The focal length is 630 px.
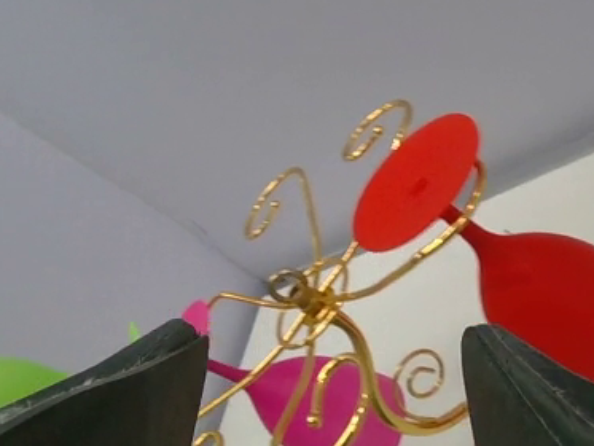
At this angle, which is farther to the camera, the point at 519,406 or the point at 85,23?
the point at 85,23

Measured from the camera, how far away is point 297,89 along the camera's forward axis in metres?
0.803

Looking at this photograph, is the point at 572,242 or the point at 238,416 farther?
the point at 238,416

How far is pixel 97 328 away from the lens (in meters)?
0.955

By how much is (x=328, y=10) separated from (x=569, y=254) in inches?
19.44

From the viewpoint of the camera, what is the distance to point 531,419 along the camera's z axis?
93 mm

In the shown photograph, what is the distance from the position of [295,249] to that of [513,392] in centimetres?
98.9

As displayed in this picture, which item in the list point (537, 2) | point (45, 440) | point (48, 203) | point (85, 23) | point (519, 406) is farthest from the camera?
point (48, 203)

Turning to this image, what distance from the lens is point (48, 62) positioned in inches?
34.29

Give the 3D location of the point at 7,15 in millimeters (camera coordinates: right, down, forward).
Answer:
(-363, -260, 821)

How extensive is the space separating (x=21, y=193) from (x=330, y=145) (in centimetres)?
46.0

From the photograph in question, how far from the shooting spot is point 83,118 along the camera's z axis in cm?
94.3

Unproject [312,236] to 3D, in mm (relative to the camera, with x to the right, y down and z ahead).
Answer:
(28, 24, 1051)

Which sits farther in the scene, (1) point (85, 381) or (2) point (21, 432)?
(1) point (85, 381)

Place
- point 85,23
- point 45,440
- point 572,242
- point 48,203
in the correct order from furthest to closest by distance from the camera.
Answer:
point 48,203 > point 85,23 > point 572,242 > point 45,440

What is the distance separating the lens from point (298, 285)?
0.331 meters

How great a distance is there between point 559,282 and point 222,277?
89.4 centimetres

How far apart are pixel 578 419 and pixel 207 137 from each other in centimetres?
86.4

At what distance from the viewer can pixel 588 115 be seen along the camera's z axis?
2.381ft

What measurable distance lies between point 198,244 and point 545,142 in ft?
2.025

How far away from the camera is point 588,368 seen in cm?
28.0

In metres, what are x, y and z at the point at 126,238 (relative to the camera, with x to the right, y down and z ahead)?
(-0.275, 0.026, 1.037)

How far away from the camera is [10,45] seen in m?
0.861
